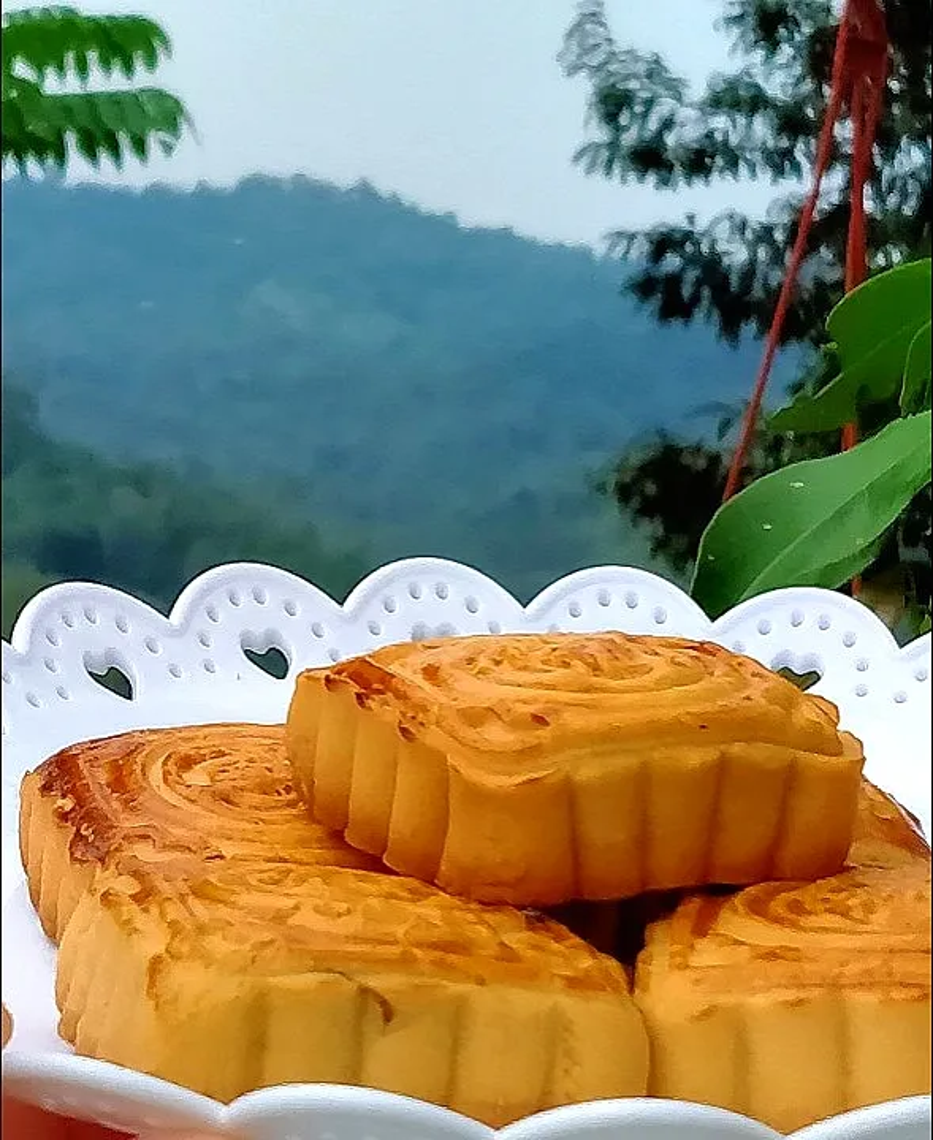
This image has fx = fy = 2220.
What is the distance between the camera and the browned pastry top at (x=580, y=700)? Answer: 264 mm
Distance of the point at (x=10, y=271) from the lens? Answer: 256 mm
Roughly how far is the browned pastry top at (x=580, y=700) from the point at (x=483, y=680) in the actual scene? Answer: 13 mm
Say how far the point at (x=461, y=782) is from the point at (x=10, y=271). Answer: 79 mm
Guess how far the point at (x=461, y=782) is from the lens. Answer: 256 mm
does the point at (x=483, y=680) sit further than 180 mm away from the lens
(yes/no) Answer: Yes
distance from camera to the point at (x=182, y=117)? Answer: 263 mm
